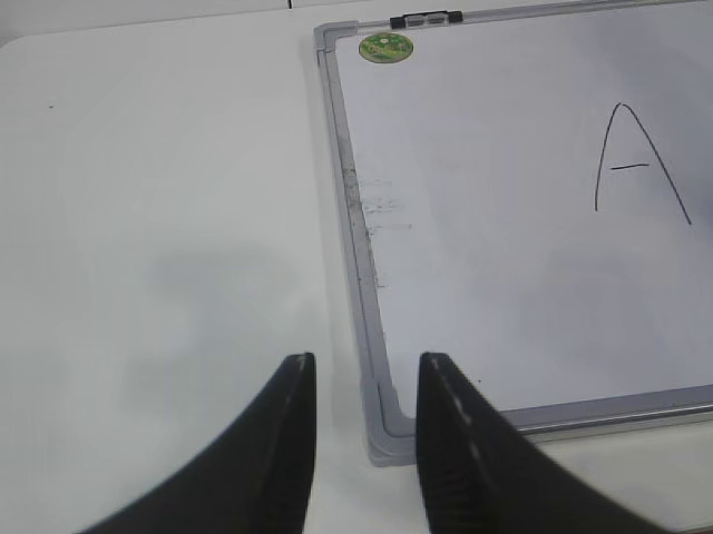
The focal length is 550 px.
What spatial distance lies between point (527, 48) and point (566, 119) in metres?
0.112

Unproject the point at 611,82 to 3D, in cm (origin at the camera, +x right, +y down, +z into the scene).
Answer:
(22.9, -14.9, 49.8)

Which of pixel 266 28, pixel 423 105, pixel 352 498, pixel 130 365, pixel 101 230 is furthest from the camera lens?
pixel 266 28

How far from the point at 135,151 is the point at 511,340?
345 mm

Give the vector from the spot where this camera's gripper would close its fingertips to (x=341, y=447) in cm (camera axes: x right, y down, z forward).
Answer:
(-1.1, 7.6, 18.6)

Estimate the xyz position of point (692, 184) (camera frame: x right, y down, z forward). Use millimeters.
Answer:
(252, -48, 416)

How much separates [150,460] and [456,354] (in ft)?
0.604

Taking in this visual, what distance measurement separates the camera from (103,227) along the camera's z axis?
1.376 feet

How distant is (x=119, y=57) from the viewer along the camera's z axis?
566 mm

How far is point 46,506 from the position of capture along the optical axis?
29.4 cm

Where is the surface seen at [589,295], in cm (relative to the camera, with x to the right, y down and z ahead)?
(15.0, 3.0, 35.5)

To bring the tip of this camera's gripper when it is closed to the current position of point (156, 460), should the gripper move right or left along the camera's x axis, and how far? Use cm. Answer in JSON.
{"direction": "left", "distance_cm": 11.4}

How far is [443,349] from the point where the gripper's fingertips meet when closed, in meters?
0.222

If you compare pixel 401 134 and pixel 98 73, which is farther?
pixel 98 73

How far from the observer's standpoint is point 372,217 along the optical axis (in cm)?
40.8

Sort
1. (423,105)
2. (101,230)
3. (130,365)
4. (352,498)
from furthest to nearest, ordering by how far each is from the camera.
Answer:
(423,105)
(101,230)
(130,365)
(352,498)

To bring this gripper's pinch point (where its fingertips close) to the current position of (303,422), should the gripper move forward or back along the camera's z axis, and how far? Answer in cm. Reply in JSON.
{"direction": "back", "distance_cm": 2.3}

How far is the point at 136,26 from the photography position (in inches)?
23.77

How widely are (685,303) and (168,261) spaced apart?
347 millimetres

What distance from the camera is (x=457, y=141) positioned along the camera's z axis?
457 millimetres

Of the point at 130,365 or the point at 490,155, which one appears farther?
the point at 490,155

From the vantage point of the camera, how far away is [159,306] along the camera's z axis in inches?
14.65

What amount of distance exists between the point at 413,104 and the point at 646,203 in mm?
207

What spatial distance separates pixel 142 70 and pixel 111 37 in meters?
0.080

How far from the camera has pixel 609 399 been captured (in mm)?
308

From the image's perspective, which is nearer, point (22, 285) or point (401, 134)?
point (22, 285)

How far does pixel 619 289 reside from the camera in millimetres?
358
